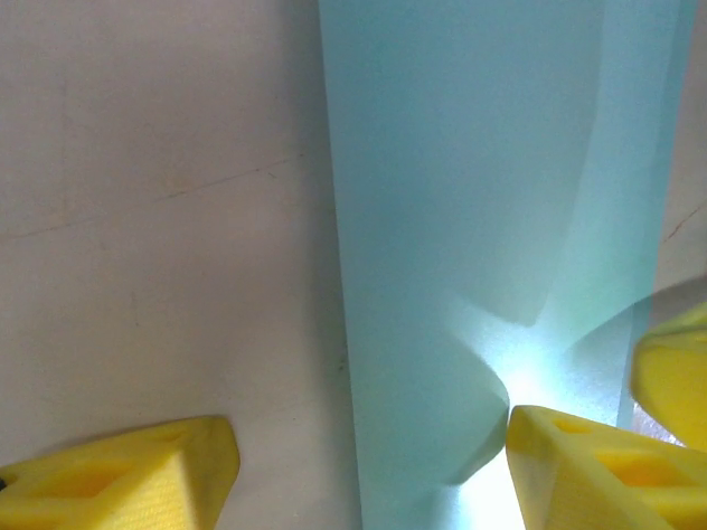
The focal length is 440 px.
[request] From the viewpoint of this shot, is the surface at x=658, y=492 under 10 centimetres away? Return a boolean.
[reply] True
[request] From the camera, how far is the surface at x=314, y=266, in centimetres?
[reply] I'd estimate 8.6 centimetres.
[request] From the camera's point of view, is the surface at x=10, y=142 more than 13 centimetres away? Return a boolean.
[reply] False
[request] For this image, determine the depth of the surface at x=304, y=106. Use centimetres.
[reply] Estimated at 7.6 centimetres.
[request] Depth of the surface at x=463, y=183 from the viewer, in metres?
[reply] 0.091 metres from the camera.
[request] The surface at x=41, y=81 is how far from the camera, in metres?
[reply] The camera is 0.063 metres from the surface at x=41, y=81.
